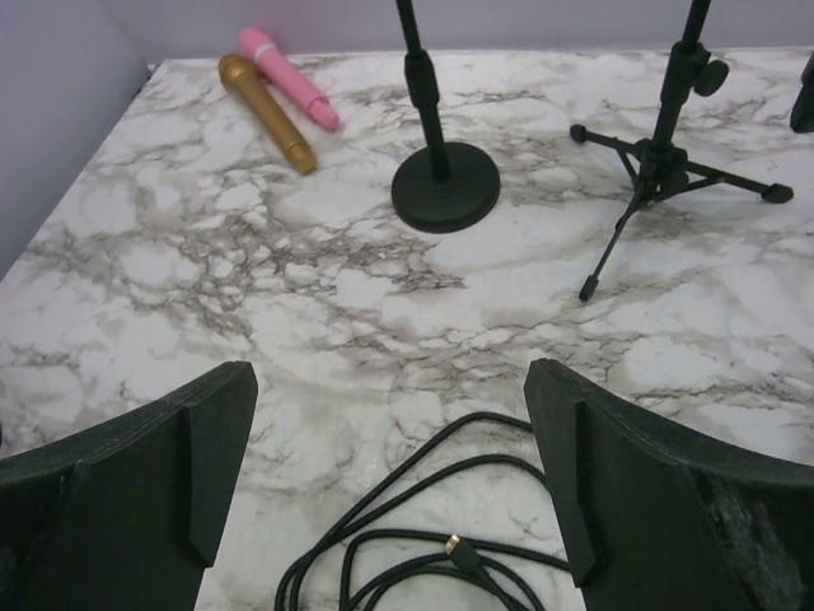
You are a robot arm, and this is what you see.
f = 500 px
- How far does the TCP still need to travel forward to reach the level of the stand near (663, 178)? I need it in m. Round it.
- 0.25 m
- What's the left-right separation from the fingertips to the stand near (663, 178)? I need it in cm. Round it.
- right 21 cm
